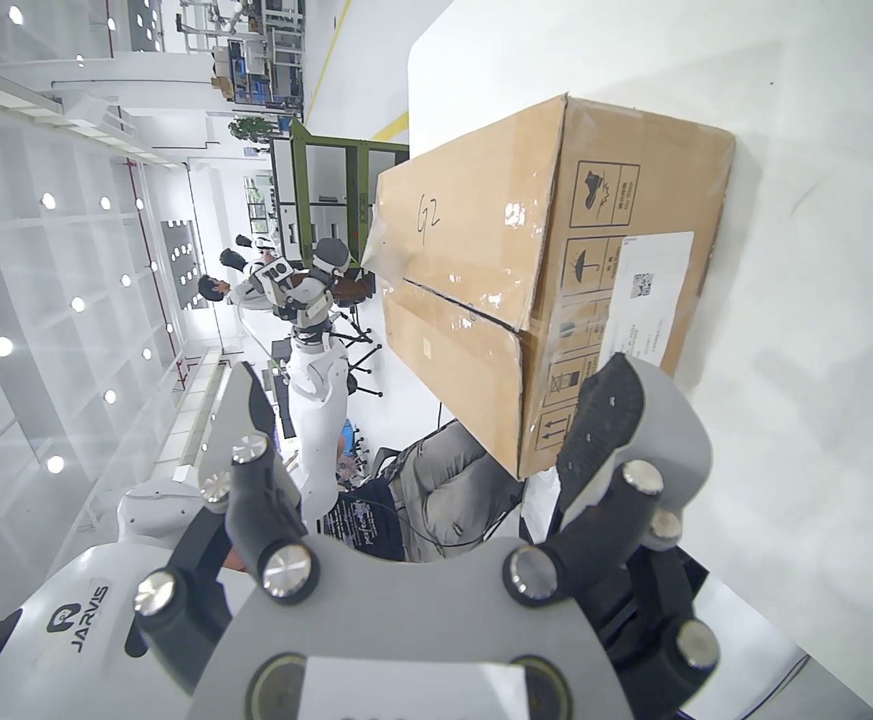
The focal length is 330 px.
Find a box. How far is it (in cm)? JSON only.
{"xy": [550, 241], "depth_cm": 17.6}
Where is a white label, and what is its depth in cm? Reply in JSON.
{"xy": [377, 688], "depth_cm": 4.2}
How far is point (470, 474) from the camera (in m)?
0.97
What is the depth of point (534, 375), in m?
0.21
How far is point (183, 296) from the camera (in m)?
6.11
